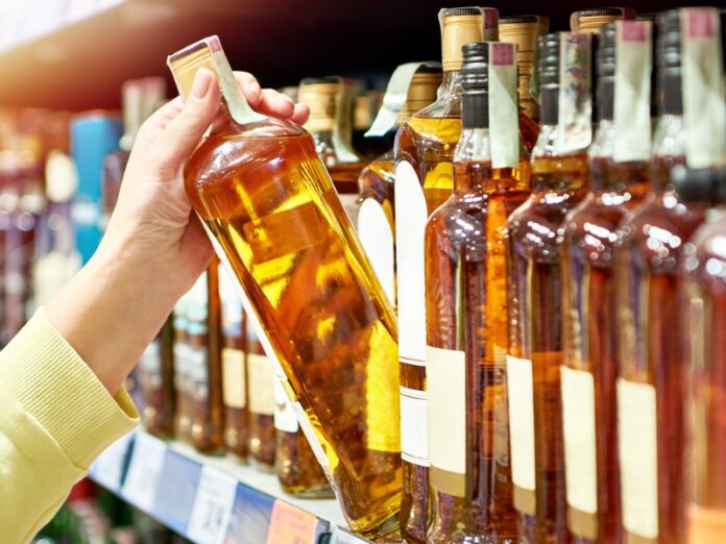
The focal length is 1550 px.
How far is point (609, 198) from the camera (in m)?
0.729
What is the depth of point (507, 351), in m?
0.792
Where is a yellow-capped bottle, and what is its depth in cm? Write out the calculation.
Pixel: (303, 287)
Edges: (202, 41), (394, 524)
Span in the image = √((394 - 202)² + (524 - 41)²) = 520 px
True span ≈ 30.3 cm
Distance = focal length × true span / span in the image = 1550 × 30.3 / 520 = 90.3 cm
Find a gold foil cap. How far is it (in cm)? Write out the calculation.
Pixel: (459, 32)
Edges: (444, 70), (469, 7)
Span in the image = √((469 - 444)² + (70 - 7)²) = 68 px
True span ≈ 3.7 cm
Distance = focal length × true span / span in the image = 1550 × 3.7 / 68 = 84.3 cm
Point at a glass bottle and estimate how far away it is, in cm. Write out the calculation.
Pixel: (410, 228)
Edges: (402, 533), (448, 11)
Span in the image = √((448 - 402)² + (533 - 11)²) = 524 px
True span ≈ 29.4 cm
Distance = focal length × true span / span in the image = 1550 × 29.4 / 524 = 87.0 cm
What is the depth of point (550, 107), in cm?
76.8
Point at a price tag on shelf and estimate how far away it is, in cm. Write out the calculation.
Pixel: (144, 471)
Edges: (138, 507), (150, 436)
Span in the image = √((150 - 138)² + (507 - 436)²) = 72 px
True span ≈ 5.7 cm
Distance = focal length × true span / span in the image = 1550 × 5.7 / 72 = 122.7 cm
